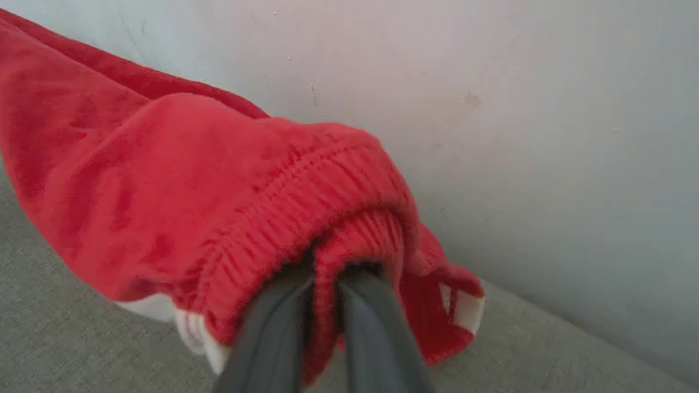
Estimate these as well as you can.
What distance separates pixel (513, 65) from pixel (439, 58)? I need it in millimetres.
40 mm.

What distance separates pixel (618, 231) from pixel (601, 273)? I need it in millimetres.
45 mm.

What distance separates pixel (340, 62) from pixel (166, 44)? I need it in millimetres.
206 mm.

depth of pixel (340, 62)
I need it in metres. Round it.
0.28 m.

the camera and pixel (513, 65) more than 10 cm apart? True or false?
True.

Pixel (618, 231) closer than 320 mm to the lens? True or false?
True.

